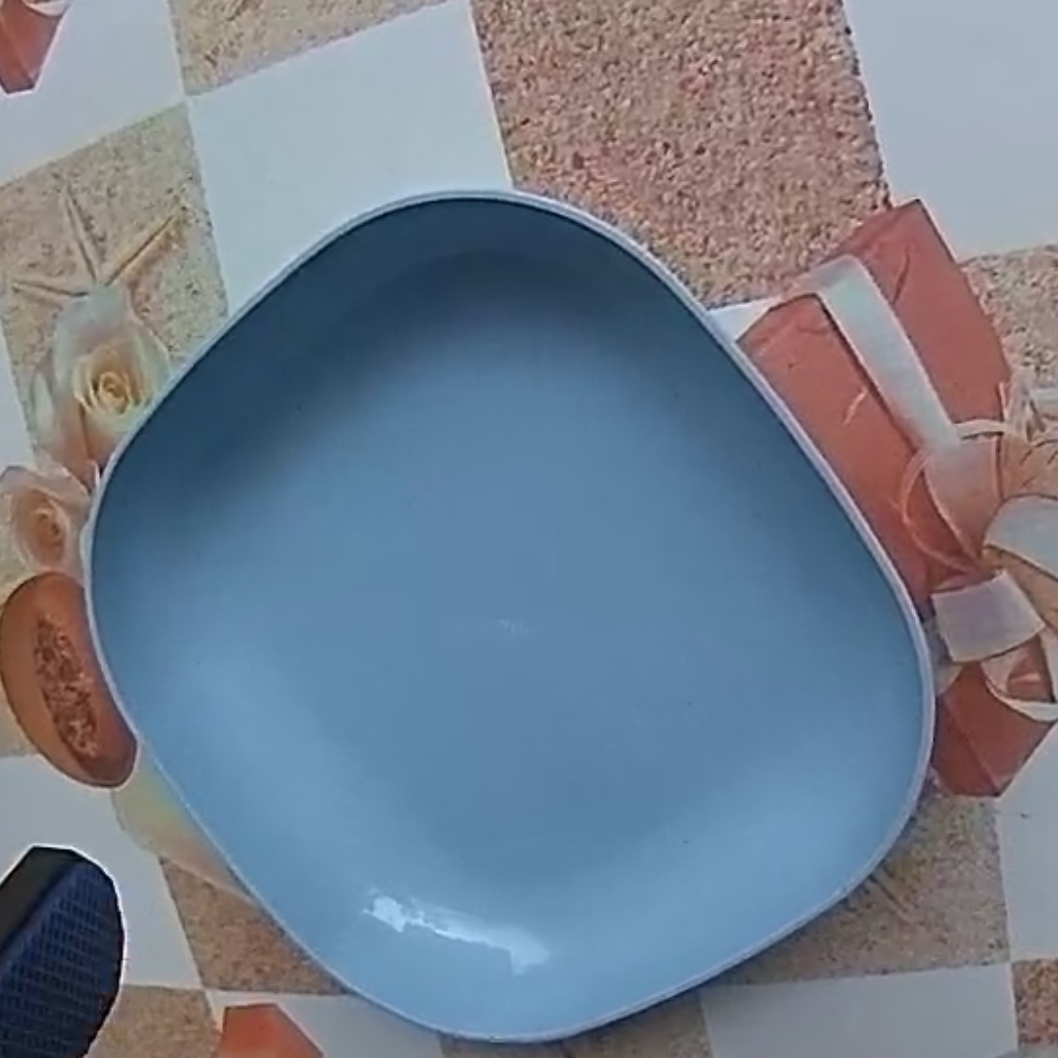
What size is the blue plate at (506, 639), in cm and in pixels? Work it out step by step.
Real size ≈ 14.4 cm
Edge pixels: (248, 307), (752, 953)
Apparent size = √((752 - 248)² + (953 - 307)²) = 819 px
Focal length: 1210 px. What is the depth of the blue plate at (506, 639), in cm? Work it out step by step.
Depth = focal length · real size / apparent size = 1210 · 14.4 / 819 = 21.3 cm
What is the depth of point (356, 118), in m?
0.213
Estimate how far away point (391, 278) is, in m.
0.202
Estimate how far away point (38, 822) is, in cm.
27.6
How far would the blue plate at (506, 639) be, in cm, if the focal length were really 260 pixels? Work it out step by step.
Depth = focal length · real size / apparent size = 260 · 14.4 / 819 = 4.6 cm
